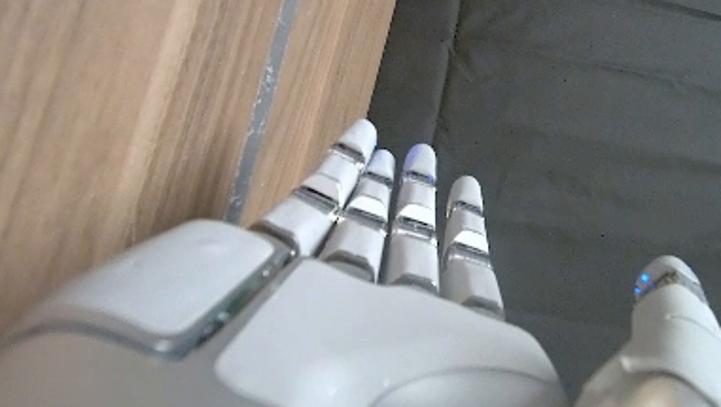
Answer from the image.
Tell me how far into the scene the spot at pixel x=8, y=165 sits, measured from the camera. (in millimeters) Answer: 128 mm.
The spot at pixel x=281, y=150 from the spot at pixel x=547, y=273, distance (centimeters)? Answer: 35.4 cm.
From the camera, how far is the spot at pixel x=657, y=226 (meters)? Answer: 0.457 m.
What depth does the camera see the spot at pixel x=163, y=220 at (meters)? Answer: 0.194 m.
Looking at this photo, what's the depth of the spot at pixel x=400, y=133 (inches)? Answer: 20.0 in.
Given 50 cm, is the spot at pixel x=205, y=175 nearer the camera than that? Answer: Yes.
